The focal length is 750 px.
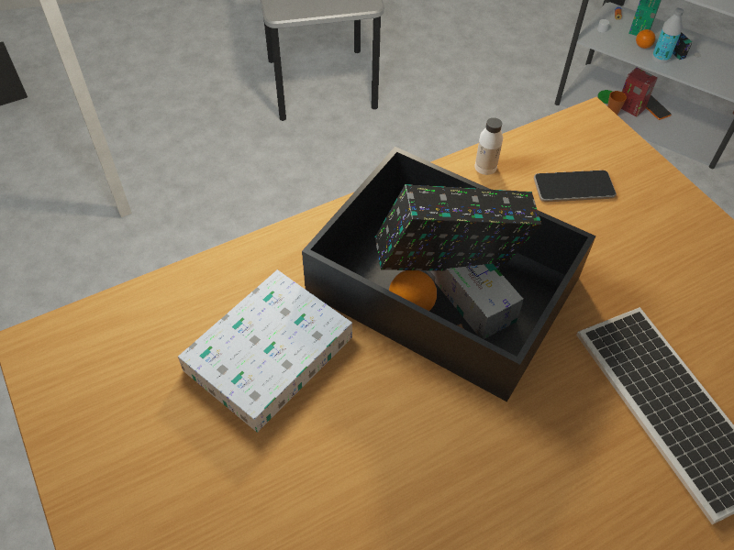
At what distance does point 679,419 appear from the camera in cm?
117.8

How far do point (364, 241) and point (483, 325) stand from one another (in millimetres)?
296

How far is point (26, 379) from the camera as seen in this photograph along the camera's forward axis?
4.015 ft

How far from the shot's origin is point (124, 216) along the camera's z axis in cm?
269.8

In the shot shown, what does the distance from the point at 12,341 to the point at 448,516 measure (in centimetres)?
78.1

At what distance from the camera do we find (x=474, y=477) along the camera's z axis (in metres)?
1.134

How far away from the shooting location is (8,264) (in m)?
2.560

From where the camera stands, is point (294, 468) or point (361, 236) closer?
point (294, 468)

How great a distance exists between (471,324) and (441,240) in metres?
0.180

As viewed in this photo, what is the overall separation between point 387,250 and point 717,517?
2.073ft

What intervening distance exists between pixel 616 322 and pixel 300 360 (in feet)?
1.795

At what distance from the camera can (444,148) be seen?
2933 mm

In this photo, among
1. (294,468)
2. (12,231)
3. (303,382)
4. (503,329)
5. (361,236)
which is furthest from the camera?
(12,231)

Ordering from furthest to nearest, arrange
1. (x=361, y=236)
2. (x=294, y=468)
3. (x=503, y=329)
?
(x=361, y=236) > (x=503, y=329) > (x=294, y=468)

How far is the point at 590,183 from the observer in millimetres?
1499

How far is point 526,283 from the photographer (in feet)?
4.436

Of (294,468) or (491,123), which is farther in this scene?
(491,123)

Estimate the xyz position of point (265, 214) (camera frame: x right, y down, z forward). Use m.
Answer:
(-0.369, -0.219, 2.712)

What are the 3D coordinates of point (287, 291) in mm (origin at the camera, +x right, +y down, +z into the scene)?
(-136, 29, 1280)

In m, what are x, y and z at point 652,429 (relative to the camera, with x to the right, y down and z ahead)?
(0.448, 0.242, 1.170)

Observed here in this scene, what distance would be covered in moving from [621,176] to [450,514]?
804 millimetres

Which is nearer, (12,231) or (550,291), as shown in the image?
(550,291)

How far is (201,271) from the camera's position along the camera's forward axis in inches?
53.64
